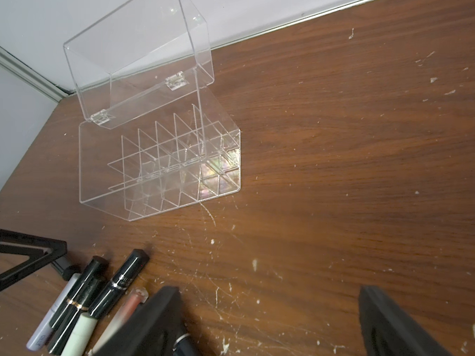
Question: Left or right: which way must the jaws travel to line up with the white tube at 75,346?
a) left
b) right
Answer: a

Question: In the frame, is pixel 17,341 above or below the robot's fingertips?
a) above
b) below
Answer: b

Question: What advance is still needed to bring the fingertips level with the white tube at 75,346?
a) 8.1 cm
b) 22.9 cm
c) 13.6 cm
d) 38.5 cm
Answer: a

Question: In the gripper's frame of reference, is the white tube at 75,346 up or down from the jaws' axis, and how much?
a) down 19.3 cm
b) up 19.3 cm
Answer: a

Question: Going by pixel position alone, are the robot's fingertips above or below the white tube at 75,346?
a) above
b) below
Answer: a

